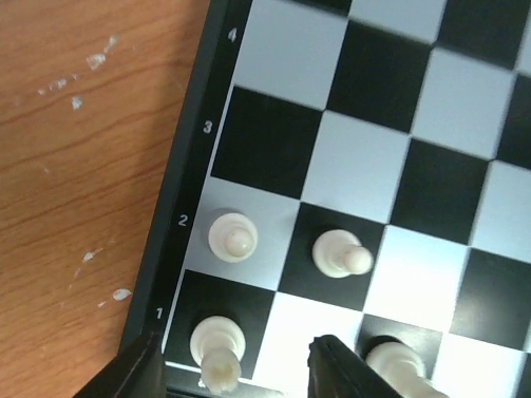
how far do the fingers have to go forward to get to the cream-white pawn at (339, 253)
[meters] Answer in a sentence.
Ignoring sideways offset, the cream-white pawn at (339, 253) is ahead of the fingertips along the gripper's axis by 0.040 m.
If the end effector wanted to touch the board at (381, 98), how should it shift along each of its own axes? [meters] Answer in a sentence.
Using the gripper's own axes, the move from the fingertips to the board is 0.049 m right, 0.047 m up and 0.072 m forward.
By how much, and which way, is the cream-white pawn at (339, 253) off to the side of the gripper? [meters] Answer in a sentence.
Laterally, the cream-white pawn at (339, 253) lies away from the gripper tips by 0.032 m right.
